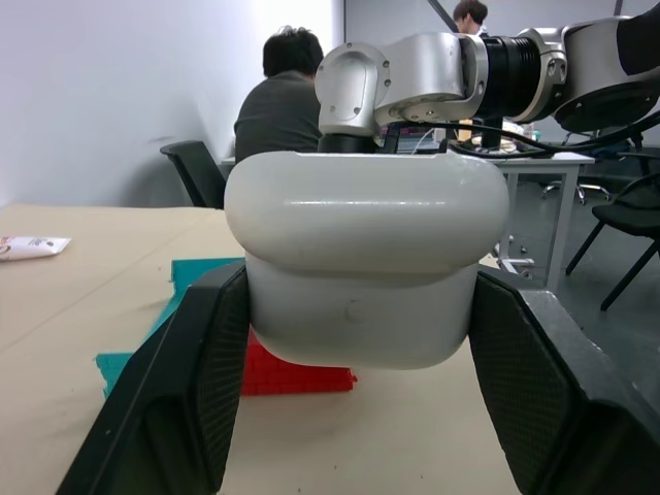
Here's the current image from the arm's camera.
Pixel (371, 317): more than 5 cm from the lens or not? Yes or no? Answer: yes
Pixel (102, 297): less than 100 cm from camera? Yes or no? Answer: yes
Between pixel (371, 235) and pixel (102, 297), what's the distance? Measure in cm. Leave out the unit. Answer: 50
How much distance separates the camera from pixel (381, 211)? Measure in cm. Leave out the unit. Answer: 7
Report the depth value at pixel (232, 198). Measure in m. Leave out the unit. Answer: 0.08
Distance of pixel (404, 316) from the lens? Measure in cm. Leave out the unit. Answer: 8
